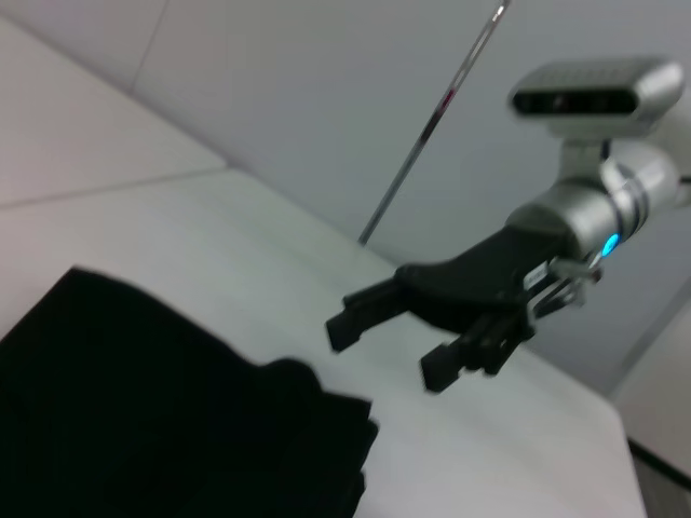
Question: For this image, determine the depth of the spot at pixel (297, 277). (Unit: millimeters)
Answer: 677 millimeters.

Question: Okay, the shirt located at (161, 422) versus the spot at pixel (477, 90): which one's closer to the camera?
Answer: The shirt located at (161, 422).

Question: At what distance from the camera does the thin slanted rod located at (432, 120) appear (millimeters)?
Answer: 823 millimeters.

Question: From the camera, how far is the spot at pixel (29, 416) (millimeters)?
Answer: 333 millimeters.

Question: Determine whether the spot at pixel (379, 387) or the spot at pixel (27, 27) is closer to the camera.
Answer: The spot at pixel (379, 387).

